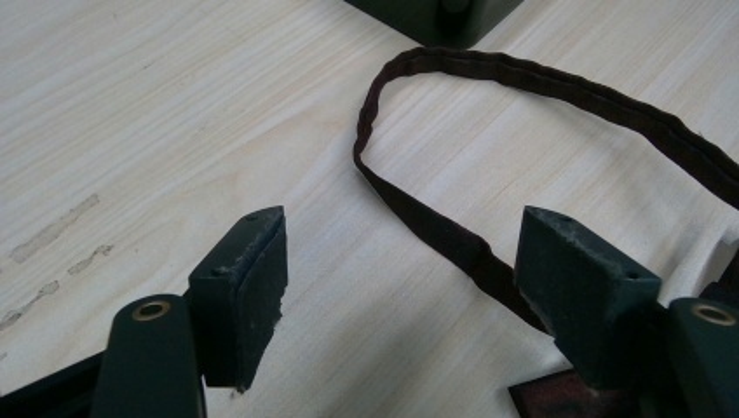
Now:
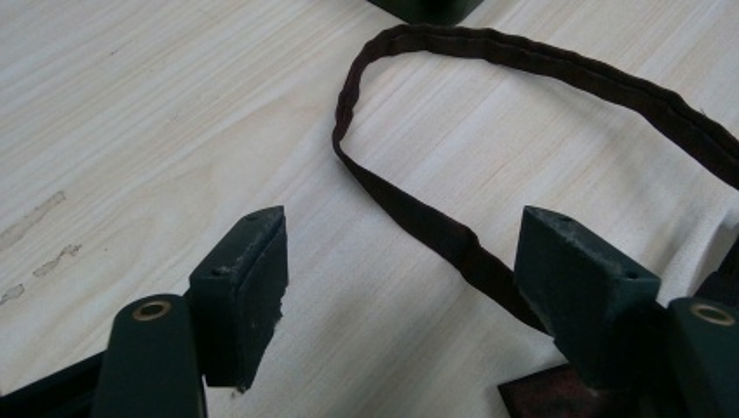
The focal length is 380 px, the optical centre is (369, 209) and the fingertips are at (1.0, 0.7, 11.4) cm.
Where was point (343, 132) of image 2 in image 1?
[363, 145]
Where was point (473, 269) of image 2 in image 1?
[485, 276]
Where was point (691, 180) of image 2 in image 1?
[691, 198]
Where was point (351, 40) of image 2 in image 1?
[370, 60]
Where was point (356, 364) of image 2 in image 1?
[373, 365]
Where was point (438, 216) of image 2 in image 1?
[452, 226]
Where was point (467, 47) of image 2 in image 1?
[480, 70]
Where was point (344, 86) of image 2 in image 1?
[364, 102]
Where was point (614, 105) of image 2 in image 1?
[617, 126]
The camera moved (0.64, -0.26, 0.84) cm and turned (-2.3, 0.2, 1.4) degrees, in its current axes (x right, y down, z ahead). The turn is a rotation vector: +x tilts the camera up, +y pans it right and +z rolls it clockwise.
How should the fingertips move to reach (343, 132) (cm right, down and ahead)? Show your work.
In image 1: (363, 145)
Lens distortion: small
Without the rotation = (363, 145) rotated by (2.3, -0.2, -1.4) degrees = (360, 129)
Disparity in x = 360 − 343 = 17 px
Pixels from centre = 360 − 369 = -9 px
Depth = (focal length × move right − pixels from centre × move ahead) / disparity = (380 × 0.64 − (-9) × 0.84) / 17 = (243.2 − (-7.56)) / 17 = 250.76 / 17 = 14.8 cm
Right of the camera = (x − centre x) × depth / focal length = (343 − 369) × 14.8 / 380 = -1.0 cm
Down from the camera = (y − centre y) × depth / focal length = (132 − 209) × 14.8 / 380 = -3.0 cm
From the fingertips = (right, down, depth) − fingertips = (-1.0, -3.0, 14.8) − (1.0, 0.7, 11.4) = (-2.0, -3.7, 3.4) cm
If I closed now, would that point be between the fingertips? no
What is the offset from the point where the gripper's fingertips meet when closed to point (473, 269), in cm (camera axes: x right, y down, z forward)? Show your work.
In image 1: (485, 276)
Lens distortion: small
Without the rotation = (485, 276) rotated by (2.3, -0.2, -1.4) degrees = (484, 258)
Disparity in x = 484 − 473 = 11 px
Pixels from centre = 484 − 369 = 115 px
Depth = (focal length × move right − pixels from centre × move ahead) / disparity = (380 × 0.64 − 115 × 0.84) / 11 = (243.2 − 96.6) / 11 = 146.6 / 11 = 13.3 cm
Right of the camera = (x − centre x) × depth / focal length = (473 − 369) × 13.3 / 380 = 3.6 cm
Down from the camera = (y − centre y) × depth / focal length = (269 − 209) × 13.3 / 380 = 2.1 cm
From the fingertips = (right, down, depth) − fingertips = (3.6, 2.1, 13.3) − (1.0, 0.7, 11.4) = (2.6, 1.4, 1.9) cm
If I closed now, would that point be between the fingertips? no
